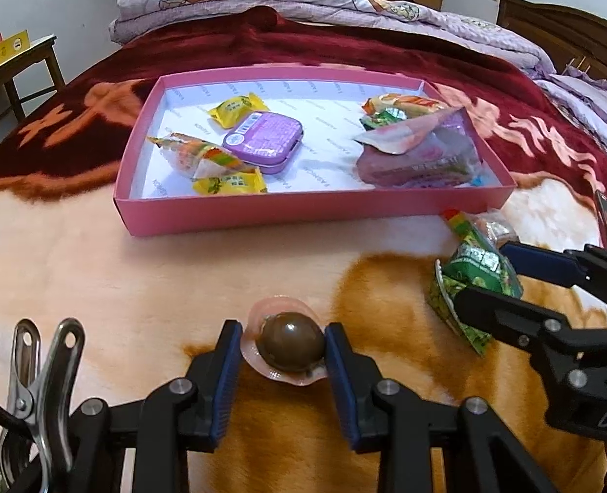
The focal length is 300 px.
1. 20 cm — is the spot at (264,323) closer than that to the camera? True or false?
true
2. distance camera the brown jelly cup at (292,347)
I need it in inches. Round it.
That's 4 in.
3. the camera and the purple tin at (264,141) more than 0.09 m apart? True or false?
true
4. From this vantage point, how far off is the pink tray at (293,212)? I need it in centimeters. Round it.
17 cm from the camera.
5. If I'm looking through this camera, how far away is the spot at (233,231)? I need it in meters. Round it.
Approximately 0.17 m.
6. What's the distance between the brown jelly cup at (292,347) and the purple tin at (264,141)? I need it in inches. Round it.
About 6 in.
